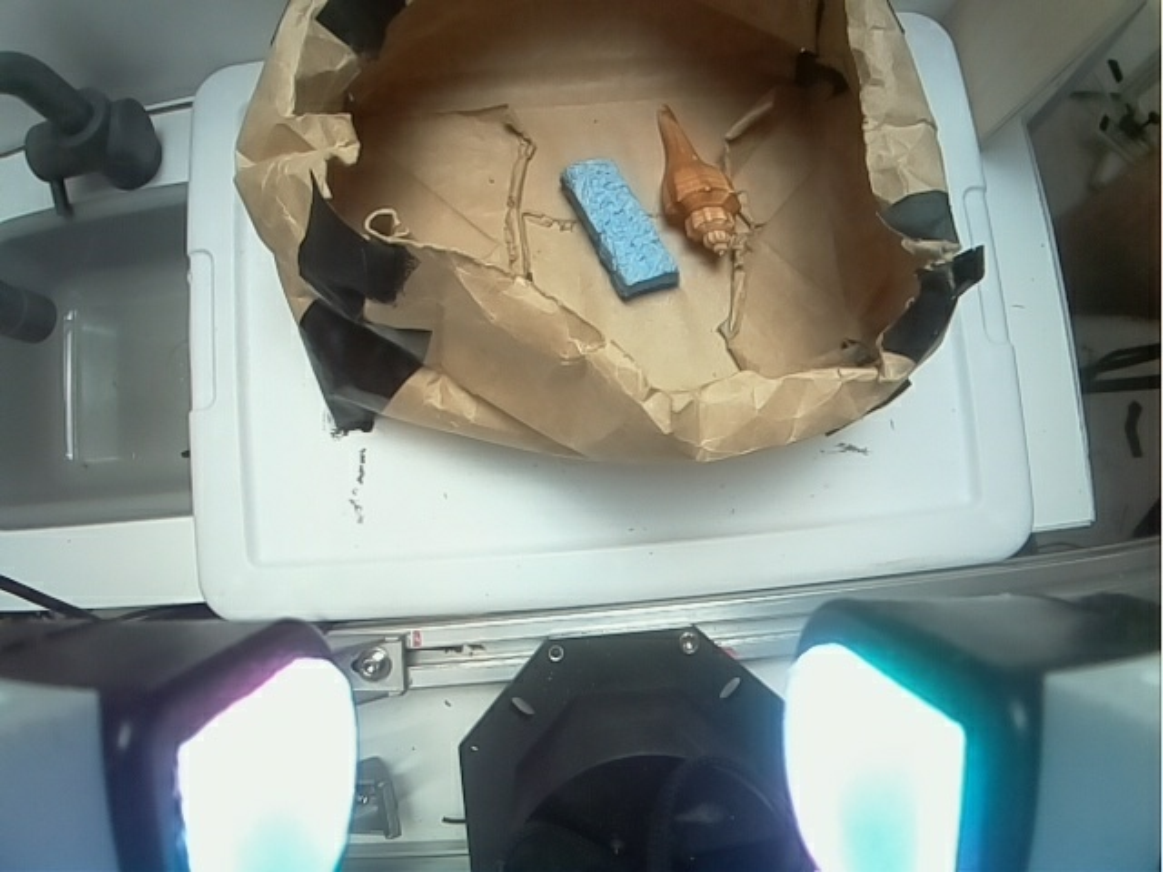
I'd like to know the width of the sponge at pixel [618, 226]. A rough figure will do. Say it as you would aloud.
Thirty millimetres
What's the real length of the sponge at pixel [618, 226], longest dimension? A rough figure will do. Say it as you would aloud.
Seventy-four millimetres
